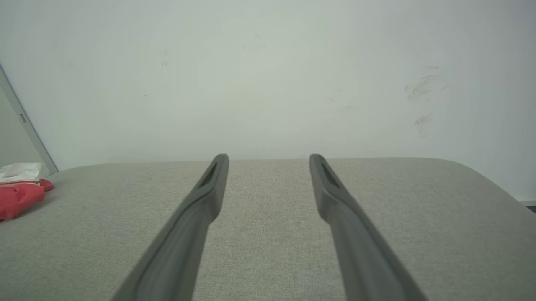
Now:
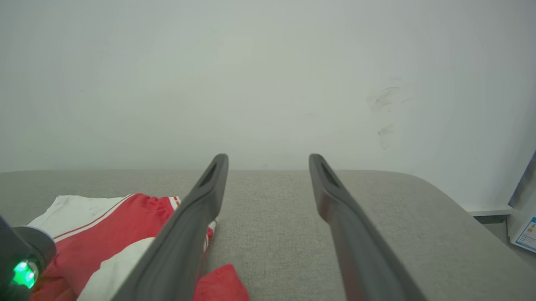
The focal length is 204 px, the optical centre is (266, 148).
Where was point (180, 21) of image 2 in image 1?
[225, 30]
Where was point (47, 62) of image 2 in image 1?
[114, 74]
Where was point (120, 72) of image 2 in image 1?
[175, 79]
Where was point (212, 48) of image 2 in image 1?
[254, 51]
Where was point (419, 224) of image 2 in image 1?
[459, 201]
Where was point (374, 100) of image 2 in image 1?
[411, 88]
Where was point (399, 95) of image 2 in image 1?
[437, 83]
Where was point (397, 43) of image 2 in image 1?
[433, 31]
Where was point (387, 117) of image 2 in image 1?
[425, 105]
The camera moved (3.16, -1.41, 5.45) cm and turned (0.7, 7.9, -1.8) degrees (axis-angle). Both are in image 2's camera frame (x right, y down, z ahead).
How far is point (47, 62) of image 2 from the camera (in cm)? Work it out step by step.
Same point in image 1: (114, 74)
Lens distortion: too large to triangulate
Estimated depth ≈ 53.9 cm
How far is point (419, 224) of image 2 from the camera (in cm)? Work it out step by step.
Same point in image 1: (459, 201)
Lens distortion: too large to triangulate
Estimated depth ≈ 28.2 cm
